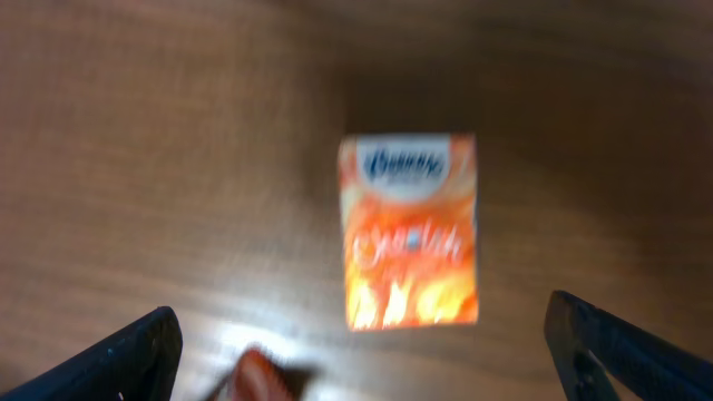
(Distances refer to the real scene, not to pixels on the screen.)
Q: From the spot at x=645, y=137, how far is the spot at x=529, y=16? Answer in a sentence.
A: It's about 7.9 cm.
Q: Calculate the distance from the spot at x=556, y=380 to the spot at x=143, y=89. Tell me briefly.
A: About 19.0 cm apart.
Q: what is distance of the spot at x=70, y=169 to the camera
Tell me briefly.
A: Roughly 16.7 cm.
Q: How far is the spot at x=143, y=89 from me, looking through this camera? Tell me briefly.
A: Close to 16.5 cm.
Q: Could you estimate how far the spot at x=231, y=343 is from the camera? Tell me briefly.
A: Roughly 17.3 cm.
